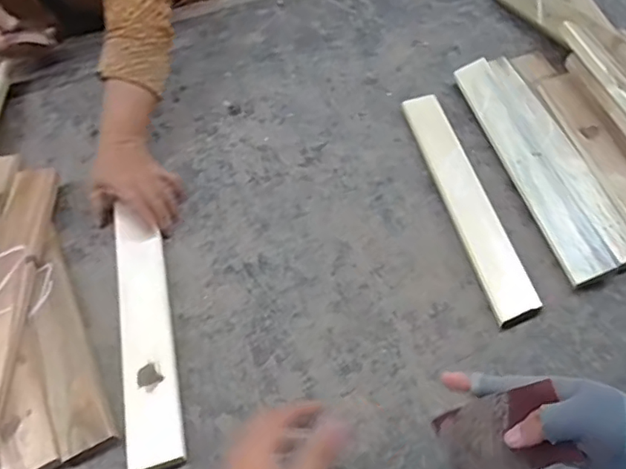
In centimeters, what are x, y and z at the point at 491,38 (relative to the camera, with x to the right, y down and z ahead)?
(28.5, -31.1, 87.3)

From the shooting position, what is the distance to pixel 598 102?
67.6cm

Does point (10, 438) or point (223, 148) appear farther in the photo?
point (223, 148)

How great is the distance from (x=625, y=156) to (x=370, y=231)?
1.044ft

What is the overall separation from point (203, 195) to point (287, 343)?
0.798 feet

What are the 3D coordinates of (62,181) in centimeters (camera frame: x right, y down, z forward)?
(-32.1, -6.9, 77.9)

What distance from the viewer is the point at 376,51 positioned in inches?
34.35

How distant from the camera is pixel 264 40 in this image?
918 millimetres

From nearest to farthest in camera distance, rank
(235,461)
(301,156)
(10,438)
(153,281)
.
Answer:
(235,461) → (10,438) → (153,281) → (301,156)

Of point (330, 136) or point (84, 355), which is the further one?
point (330, 136)

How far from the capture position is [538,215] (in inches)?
25.31

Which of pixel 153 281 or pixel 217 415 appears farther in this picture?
pixel 153 281

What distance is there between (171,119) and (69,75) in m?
0.208

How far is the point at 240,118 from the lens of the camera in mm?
823

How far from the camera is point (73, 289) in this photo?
66.8 centimetres

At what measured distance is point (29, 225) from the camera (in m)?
0.708

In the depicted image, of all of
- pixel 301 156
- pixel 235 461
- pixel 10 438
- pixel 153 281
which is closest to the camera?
pixel 235 461

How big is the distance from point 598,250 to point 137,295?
1.674ft

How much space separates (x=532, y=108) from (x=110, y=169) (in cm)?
54.5

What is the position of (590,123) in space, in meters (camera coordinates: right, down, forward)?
(0.351, -0.141, 0.679)

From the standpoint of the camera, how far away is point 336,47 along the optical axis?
0.885 meters

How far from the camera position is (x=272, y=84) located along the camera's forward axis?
2.821ft

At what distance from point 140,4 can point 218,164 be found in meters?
0.222
